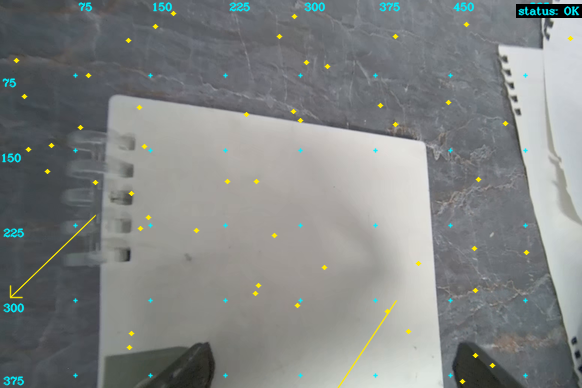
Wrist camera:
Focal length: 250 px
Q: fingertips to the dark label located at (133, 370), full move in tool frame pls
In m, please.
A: 0.072 meters to the left; 0.001 meters down; 0.003 meters back
